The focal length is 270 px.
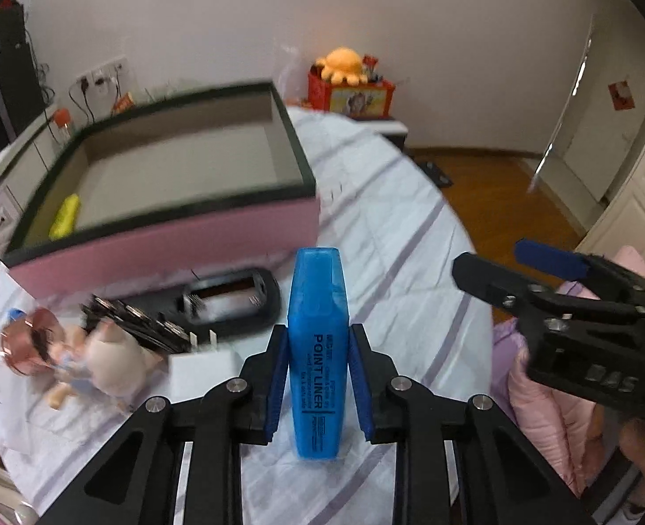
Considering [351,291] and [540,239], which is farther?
[540,239]

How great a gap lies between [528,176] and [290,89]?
2122 mm

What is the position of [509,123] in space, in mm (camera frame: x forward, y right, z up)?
(1620, 1541, 1128)

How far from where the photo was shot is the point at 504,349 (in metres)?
0.471

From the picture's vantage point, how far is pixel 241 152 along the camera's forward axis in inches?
10.72

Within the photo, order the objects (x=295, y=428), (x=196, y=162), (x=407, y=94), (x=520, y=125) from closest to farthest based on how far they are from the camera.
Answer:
(x=295, y=428), (x=196, y=162), (x=407, y=94), (x=520, y=125)

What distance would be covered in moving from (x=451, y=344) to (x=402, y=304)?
0.145 ft

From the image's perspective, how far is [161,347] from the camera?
0.134 m

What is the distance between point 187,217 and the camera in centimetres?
14.9

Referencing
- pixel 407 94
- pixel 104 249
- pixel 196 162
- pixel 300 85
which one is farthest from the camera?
pixel 407 94

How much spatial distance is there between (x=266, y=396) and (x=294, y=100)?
1.224 meters

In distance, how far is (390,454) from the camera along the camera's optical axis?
118 mm

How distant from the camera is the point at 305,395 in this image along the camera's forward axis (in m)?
0.103

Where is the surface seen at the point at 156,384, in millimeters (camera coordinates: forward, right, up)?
(133, -102, -75)

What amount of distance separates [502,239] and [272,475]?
1.580 meters

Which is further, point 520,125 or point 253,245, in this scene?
point 520,125

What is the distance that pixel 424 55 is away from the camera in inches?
41.48

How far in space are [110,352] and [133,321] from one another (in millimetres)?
29

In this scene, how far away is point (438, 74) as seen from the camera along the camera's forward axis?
3.823 feet

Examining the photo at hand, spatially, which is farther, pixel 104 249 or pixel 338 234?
pixel 338 234

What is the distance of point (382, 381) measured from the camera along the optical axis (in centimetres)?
7.5

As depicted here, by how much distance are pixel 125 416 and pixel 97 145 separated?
34.6 centimetres

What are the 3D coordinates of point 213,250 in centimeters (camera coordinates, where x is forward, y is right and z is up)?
(17.8, -7.5, 0.8)
